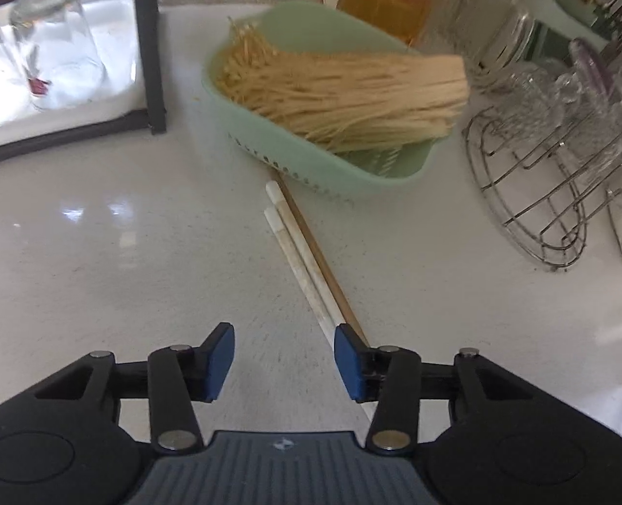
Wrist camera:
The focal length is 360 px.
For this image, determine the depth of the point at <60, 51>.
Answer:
17.8 cm.
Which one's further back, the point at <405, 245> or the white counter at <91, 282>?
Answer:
The point at <405, 245>.
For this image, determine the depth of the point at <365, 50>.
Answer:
23.4 cm.
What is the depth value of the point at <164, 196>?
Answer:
20.7 cm.
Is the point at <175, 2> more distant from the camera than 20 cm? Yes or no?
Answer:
Yes.
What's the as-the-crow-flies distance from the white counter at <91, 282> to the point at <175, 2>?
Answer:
28.5 cm.
